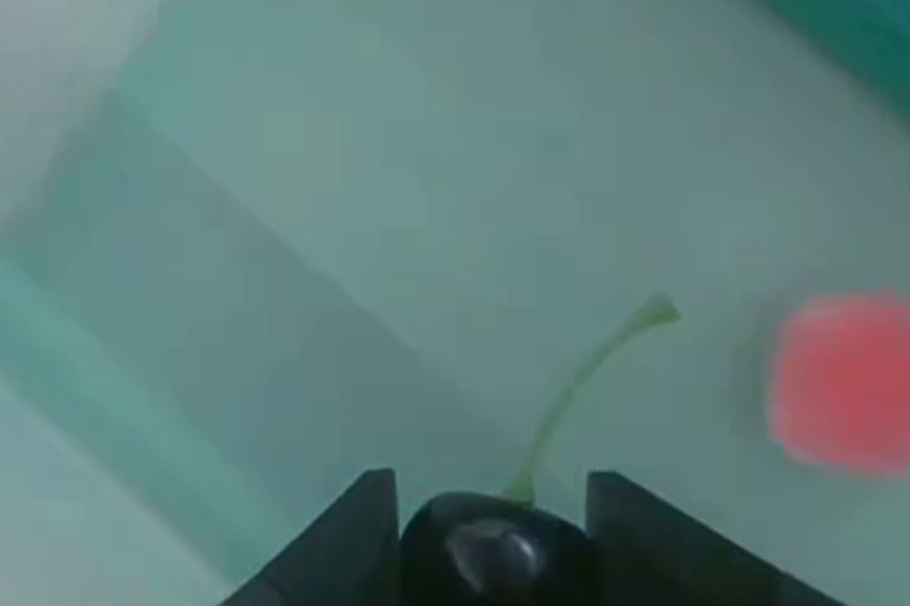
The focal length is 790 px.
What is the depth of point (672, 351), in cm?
16.3
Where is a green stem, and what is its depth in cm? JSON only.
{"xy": [658, 312], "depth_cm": 16.2}
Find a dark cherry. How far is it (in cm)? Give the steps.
Position in the image: (497, 556)
Edge pixels: (402, 597), (597, 597)
Apparent size = 597 - 402 = 195 px
Physical size ~ 2.4 cm
Depth = focal length * physical size / apparent size = 790 * 2.4 / 195 = 9.7 cm
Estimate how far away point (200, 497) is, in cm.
18.5
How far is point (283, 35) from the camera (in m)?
0.169
